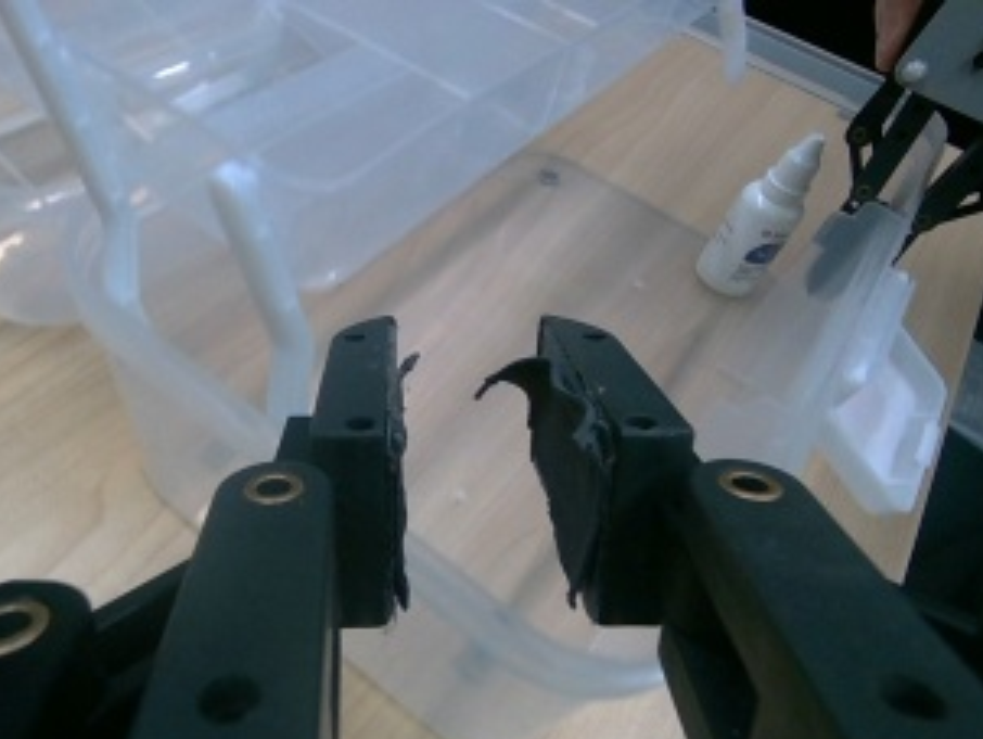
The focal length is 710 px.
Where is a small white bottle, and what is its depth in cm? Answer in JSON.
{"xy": [743, 245], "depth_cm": 33.8}
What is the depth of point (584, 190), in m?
0.403
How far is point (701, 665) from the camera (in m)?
0.074
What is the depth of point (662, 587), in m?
0.084
